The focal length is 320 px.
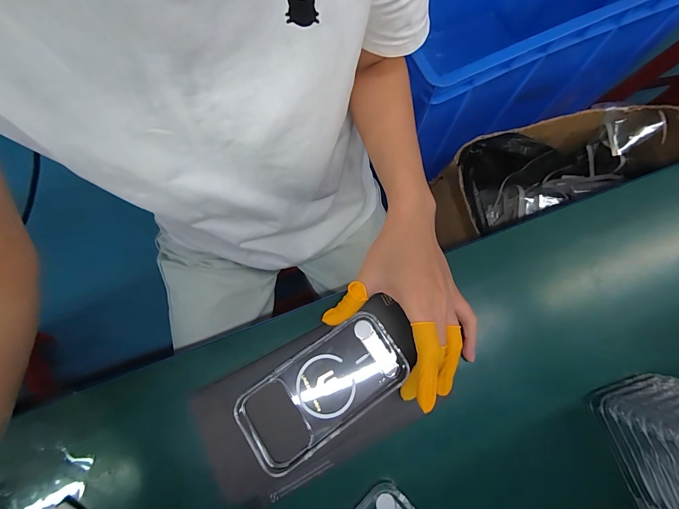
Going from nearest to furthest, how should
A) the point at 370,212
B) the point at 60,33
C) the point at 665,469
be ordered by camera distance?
the point at 60,33 → the point at 665,469 → the point at 370,212

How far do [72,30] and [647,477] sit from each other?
0.512m

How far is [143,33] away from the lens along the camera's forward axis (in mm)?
203

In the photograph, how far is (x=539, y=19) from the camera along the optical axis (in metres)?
0.752

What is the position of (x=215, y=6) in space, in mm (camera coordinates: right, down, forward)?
(-78, -155, 202)

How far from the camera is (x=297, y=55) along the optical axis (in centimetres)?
23.7

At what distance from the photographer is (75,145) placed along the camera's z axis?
24.8 cm

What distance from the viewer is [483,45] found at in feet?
3.058

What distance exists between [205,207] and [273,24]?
0.201m

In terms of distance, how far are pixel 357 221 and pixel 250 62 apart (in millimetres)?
303

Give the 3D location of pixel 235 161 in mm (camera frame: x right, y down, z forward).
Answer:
(-103, -92, 321)

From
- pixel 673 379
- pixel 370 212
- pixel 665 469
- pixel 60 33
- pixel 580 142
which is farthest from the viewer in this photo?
pixel 580 142

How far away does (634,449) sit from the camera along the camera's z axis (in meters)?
0.259

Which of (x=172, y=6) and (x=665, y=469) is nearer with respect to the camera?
(x=172, y=6)

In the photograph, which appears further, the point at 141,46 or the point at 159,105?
the point at 159,105

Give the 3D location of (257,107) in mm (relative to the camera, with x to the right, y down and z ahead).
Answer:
(-68, -122, 267)

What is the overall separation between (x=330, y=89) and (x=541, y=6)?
790 mm

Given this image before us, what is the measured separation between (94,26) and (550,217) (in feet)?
1.323

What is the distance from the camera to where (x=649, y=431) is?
0.789 ft

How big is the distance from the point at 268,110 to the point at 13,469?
14.69 inches

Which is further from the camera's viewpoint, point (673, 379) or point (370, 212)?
point (370, 212)

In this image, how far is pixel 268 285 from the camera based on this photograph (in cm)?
55.9

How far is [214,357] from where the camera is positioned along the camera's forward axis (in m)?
0.319
